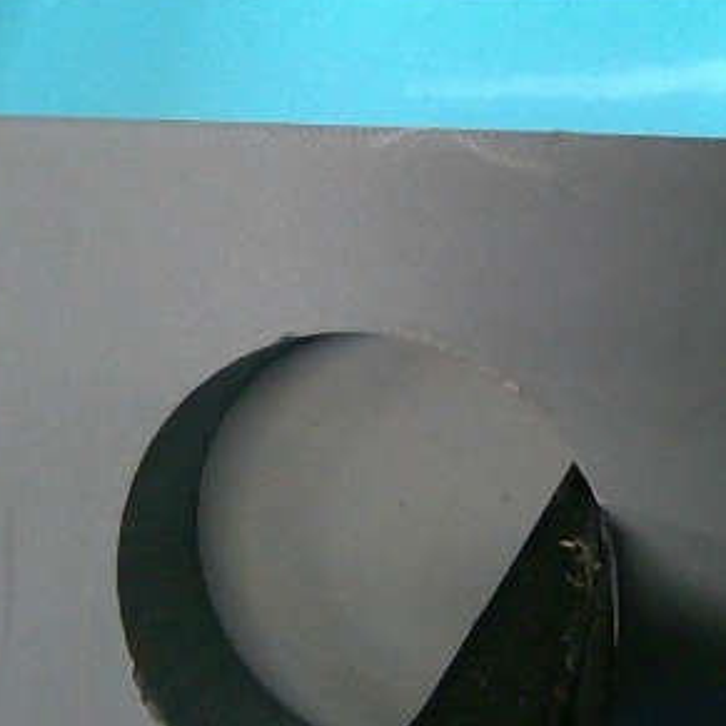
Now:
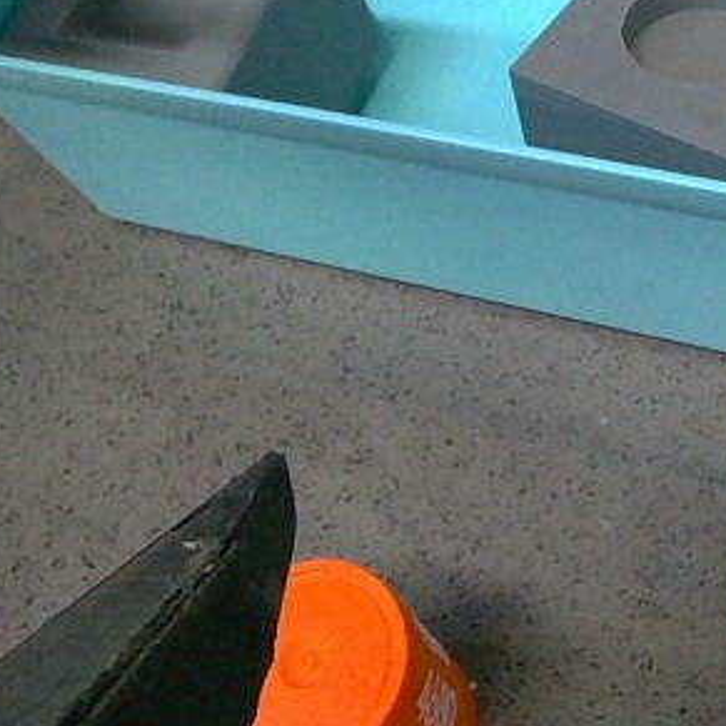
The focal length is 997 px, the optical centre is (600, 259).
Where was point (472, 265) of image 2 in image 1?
out of view
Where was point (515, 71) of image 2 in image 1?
hidden
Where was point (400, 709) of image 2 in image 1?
out of view
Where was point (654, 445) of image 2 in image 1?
out of view
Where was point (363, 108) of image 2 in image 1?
hidden
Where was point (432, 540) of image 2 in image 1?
out of view
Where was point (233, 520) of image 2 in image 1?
on the gripper
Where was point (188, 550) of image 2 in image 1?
on the gripper
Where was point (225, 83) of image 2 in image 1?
out of view
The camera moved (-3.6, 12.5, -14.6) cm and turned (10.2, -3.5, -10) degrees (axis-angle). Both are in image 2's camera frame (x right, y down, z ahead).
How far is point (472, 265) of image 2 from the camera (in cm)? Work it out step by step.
Same point in image 1: out of view, so can't triangulate
Estimated depth: about 33.3 cm
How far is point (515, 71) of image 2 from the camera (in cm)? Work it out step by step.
Same point in image 1: hidden, so can't triangulate
Estimated depth: about 31.2 cm
